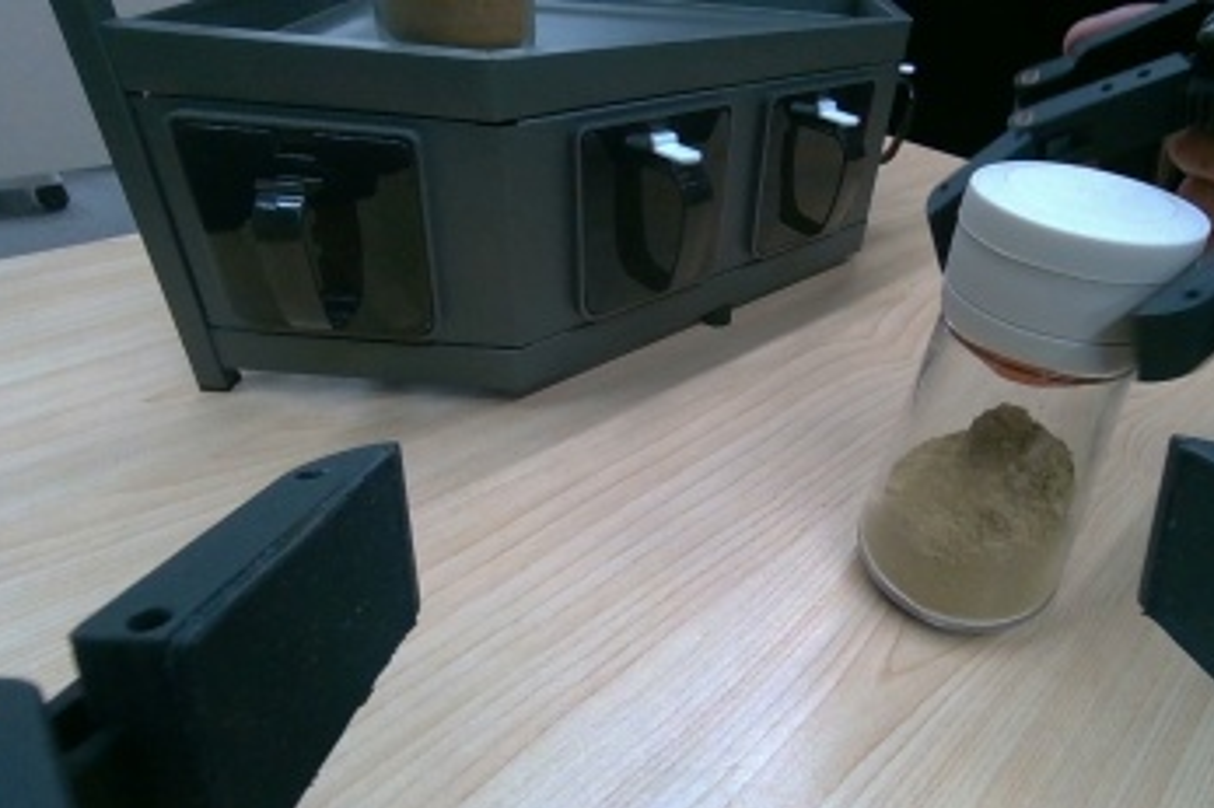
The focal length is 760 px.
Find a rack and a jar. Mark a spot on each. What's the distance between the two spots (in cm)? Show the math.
Rack: at (533, 194), depth ~ 28.2 cm
Jar: at (1005, 473), depth ~ 21.0 cm
Difference in the image plane ~ 17.6 cm
Depth difference = 28.2 - 21.0 = 7.2 cm
Straight-line distance = sqrt(difference in the image plane**2 + depth difference**2) = sqrt(17.6**2 + 7.2**2) = 19.0 cm
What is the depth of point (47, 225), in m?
1.72
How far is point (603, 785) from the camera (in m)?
0.19
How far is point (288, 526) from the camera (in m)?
0.07
